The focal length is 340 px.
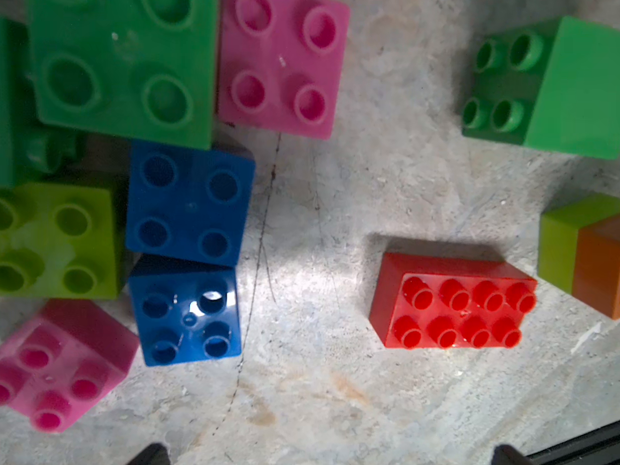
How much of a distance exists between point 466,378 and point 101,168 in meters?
0.190

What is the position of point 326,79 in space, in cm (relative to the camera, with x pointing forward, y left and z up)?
(9.8, -0.5, 3.9)

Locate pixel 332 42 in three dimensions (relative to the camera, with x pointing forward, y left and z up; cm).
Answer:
(9.2, -0.6, 4.6)

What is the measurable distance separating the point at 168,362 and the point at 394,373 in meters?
0.108

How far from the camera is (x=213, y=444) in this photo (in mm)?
153

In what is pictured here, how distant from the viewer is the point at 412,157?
132mm

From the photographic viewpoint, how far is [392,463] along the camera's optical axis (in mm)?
185

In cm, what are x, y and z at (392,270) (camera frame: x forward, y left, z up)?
(13.3, -3.4, -1.5)

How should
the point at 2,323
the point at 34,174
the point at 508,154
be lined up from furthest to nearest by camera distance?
the point at 508,154
the point at 2,323
the point at 34,174

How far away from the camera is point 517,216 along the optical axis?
0.150 metres

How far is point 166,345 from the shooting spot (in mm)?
113

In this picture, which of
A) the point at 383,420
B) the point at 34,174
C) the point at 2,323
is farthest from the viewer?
the point at 383,420

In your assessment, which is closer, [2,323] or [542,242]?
[2,323]

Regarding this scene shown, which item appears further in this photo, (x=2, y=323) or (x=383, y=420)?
(x=383, y=420)

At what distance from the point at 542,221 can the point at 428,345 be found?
0.077 m

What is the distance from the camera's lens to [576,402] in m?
0.203

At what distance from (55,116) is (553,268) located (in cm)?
18.6

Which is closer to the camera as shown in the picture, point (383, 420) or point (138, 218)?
point (138, 218)

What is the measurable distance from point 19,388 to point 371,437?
15.4cm

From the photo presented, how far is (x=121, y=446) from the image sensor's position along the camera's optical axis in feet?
0.470

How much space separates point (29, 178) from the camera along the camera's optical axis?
85mm

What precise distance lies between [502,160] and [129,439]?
19.4cm

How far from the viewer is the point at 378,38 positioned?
0.117 metres
